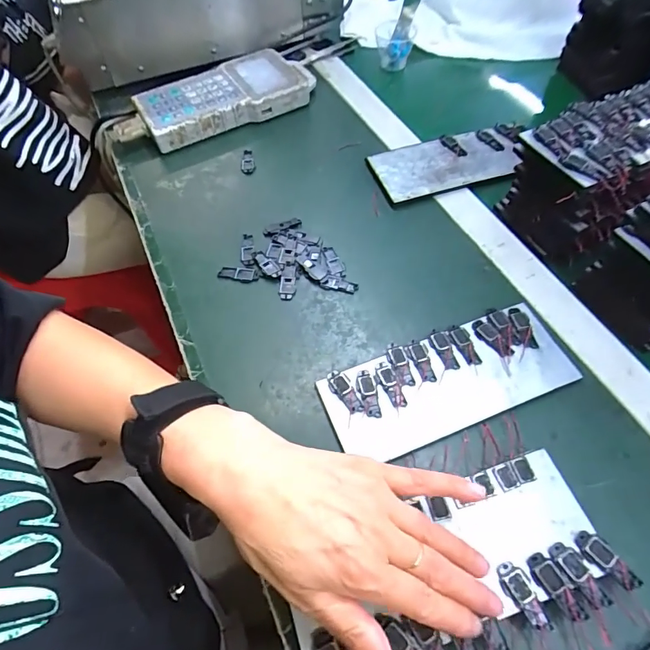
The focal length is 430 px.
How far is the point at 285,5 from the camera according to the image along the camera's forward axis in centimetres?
58.3

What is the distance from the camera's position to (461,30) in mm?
636

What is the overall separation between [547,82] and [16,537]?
76.5 centimetres

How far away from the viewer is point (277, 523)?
0.755 feet

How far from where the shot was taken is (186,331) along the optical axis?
39.2 cm

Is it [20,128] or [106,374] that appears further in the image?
[20,128]

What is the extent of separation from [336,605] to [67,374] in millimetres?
216

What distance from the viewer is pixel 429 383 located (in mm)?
352

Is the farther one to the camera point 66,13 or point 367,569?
point 66,13

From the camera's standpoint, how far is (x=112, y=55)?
0.538 metres

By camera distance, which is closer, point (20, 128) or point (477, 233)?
point (477, 233)

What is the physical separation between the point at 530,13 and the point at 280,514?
2.471 feet

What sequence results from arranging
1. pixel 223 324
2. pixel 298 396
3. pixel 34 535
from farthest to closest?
1. pixel 223 324
2. pixel 298 396
3. pixel 34 535

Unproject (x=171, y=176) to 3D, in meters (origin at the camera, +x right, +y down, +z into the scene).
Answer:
(-0.179, -0.173, 0.505)

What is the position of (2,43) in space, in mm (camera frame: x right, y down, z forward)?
(-516, -450, 692)

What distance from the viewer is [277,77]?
21.77 inches

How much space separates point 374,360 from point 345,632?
7.61 inches

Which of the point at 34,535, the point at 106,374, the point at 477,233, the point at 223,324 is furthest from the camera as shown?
the point at 477,233

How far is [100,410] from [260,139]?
38.6 centimetres

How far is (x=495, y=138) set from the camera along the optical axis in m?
0.506

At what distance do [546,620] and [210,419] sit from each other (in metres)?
0.235

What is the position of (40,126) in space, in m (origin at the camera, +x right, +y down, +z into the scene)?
(-0.390, -0.272, 0.595)

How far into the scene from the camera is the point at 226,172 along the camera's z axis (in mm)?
499
